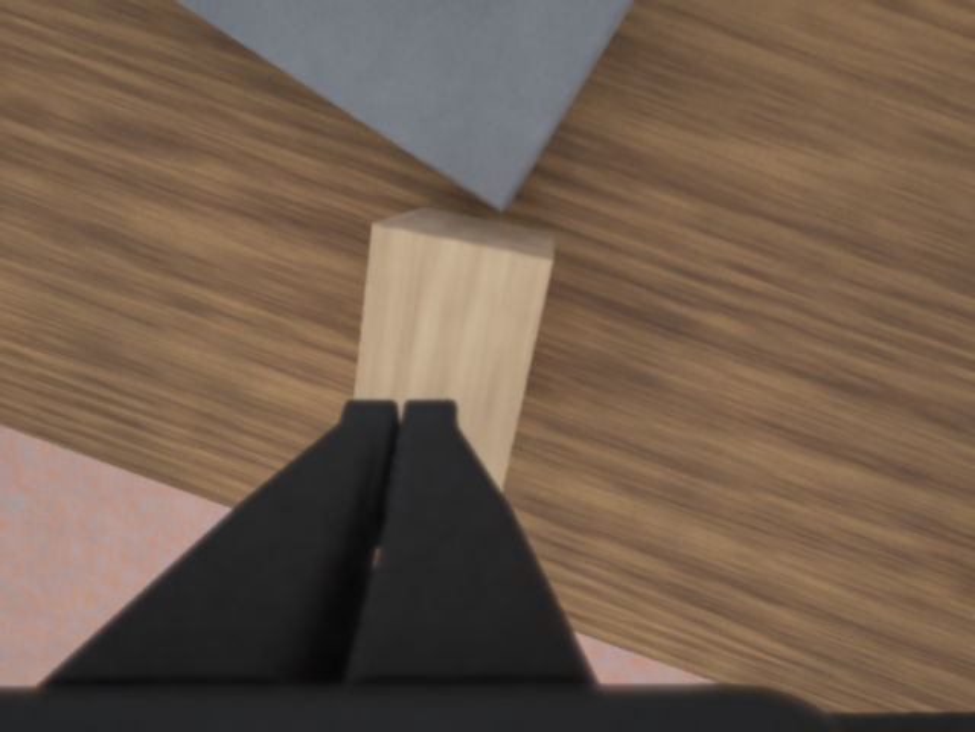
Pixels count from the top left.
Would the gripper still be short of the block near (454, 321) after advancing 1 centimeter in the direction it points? yes
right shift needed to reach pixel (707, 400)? yes
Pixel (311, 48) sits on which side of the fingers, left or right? left
